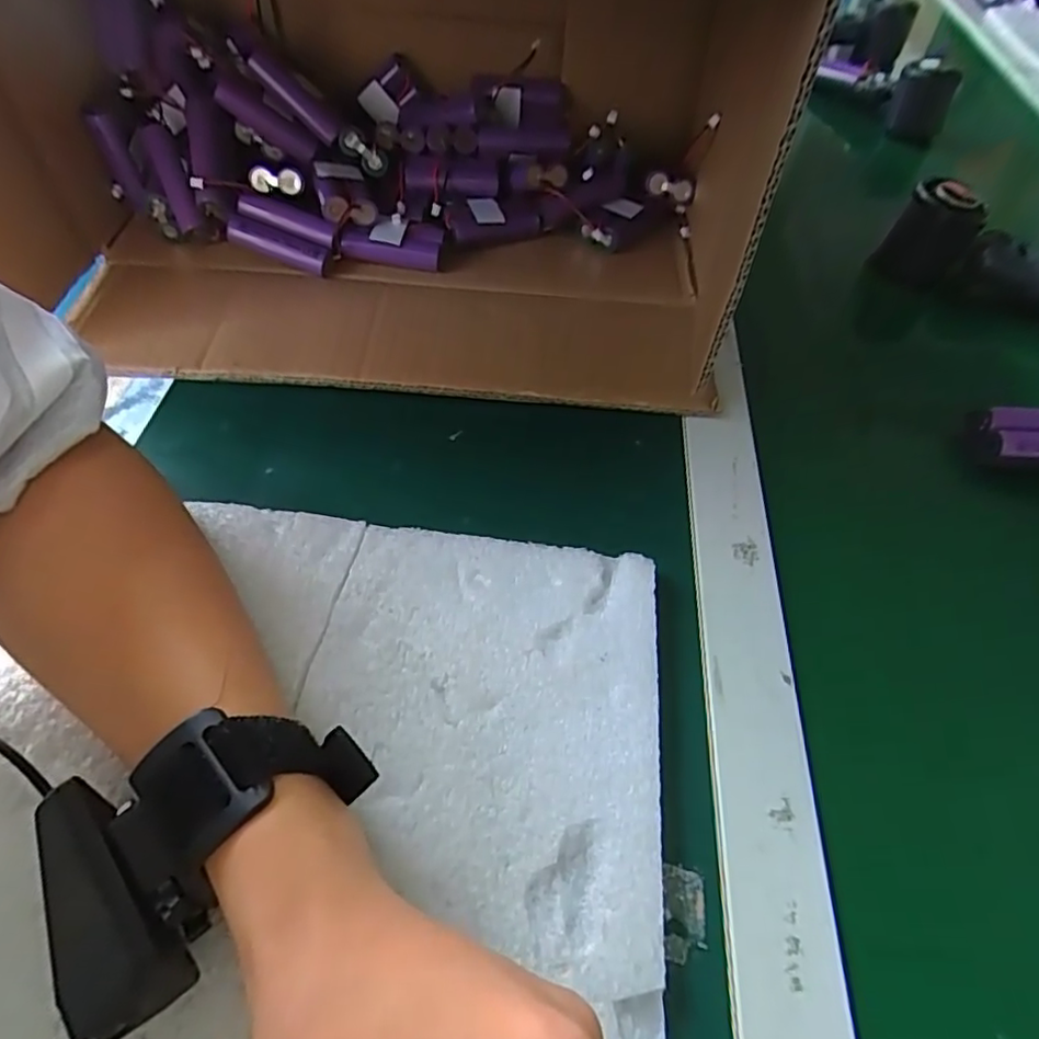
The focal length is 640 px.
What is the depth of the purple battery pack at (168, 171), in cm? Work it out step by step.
Edges: (150, 124), (196, 231)
Actual size ≈ 7.5 cm
Size in pixels = √((196 - 150)² + (231 - 124)²) = 116 px
Distance = focal length × actual size / size in pixels = 640 × 7.5 / 116 = 41.4 cm
